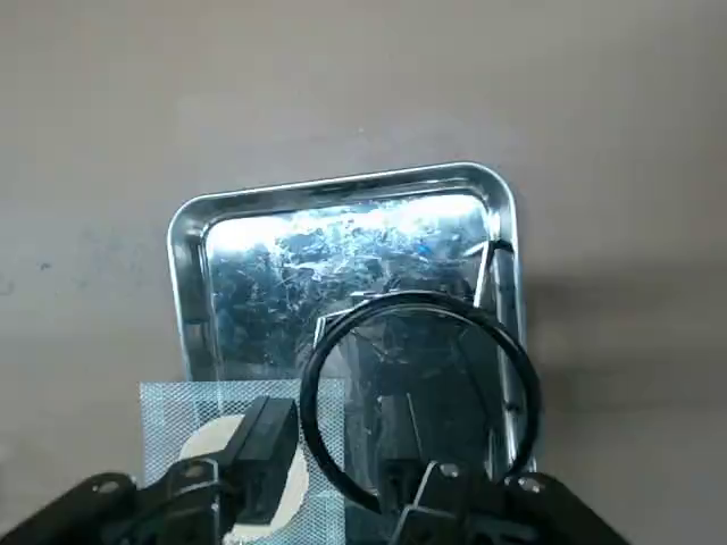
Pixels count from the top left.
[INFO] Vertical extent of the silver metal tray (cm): 1.9
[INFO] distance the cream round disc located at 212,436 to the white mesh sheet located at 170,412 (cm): 2.9
